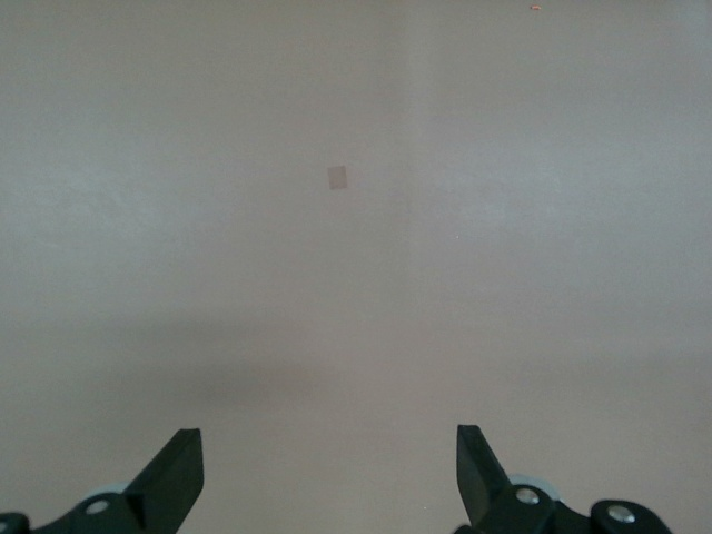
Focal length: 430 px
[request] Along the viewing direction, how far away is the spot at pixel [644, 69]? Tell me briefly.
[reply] Approximately 54.7 centimeters.
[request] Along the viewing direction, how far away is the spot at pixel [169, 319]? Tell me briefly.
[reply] Approximately 57.5 centimeters.
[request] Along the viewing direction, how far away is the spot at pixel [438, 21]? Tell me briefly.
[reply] Approximately 53.8 centimeters.
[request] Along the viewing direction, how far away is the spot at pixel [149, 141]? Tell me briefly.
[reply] Approximately 55.1 centimeters.
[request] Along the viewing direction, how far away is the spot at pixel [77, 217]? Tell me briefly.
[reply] Approximately 56.0 centimeters.
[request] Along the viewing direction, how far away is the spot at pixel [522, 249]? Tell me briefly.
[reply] Approximately 56.9 centimeters.
